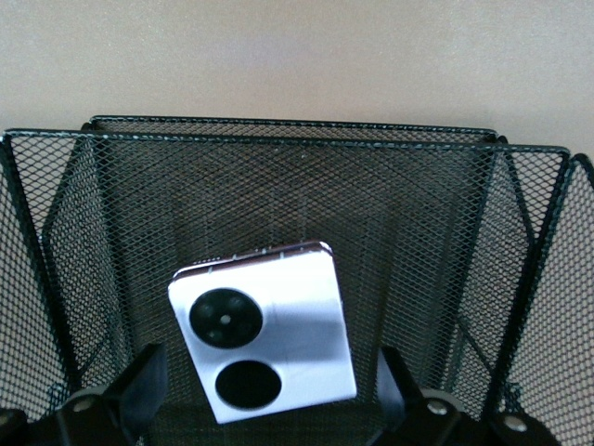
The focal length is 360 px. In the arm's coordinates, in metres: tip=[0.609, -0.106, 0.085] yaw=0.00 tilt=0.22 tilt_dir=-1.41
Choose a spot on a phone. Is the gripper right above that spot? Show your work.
Phone: pixel (258, 313)
Where the gripper would land: (275, 353)
Error right in the picture ≈ -0.007 m
Error up in the picture ≈ 0.023 m
Picture right, in the arm's axes = (cos(yaw), sin(yaw)) = (cos(0.00), sin(0.00)) = (1.000, 0.000)
Picture up, in the arm's axes = (-sin(yaw), cos(yaw)) = (0.000, 1.000)
Move = error right · picture right + error up · picture up = -0.007 · (1.000, 0.000) + 0.023 · (0.000, 1.000) = (-0.007, 0.023) m
New position = tip + move = (0.609, -0.106) + (-0.007, 0.023) = (0.602, -0.083) m
Distance to move = √((-0.007)² + 0.023²) = 0.024 m
Lined up (within 0.02 m)? 0.024 ≥ 0.02, so no
